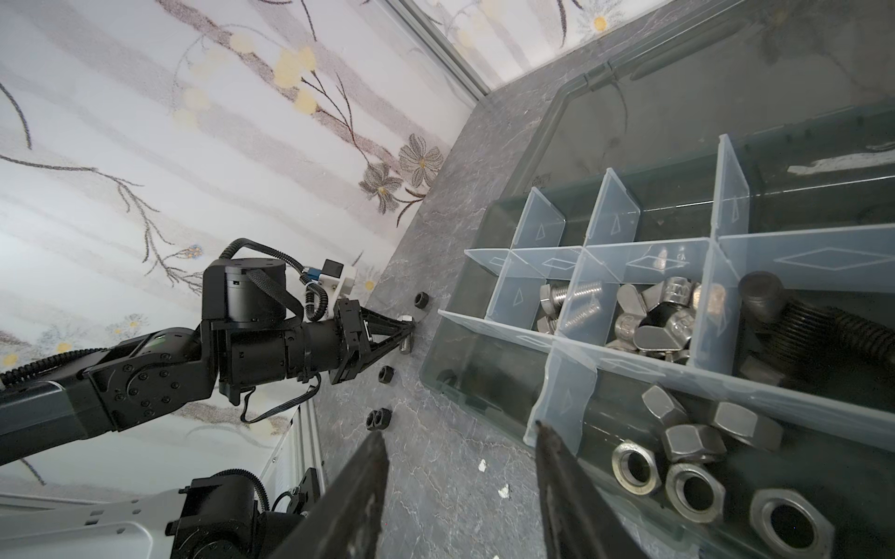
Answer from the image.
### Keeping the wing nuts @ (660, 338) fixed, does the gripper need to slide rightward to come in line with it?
Yep.

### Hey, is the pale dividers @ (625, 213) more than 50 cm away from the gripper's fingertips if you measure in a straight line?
Nope.

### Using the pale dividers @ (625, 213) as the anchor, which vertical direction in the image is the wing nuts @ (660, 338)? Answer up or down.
Down.

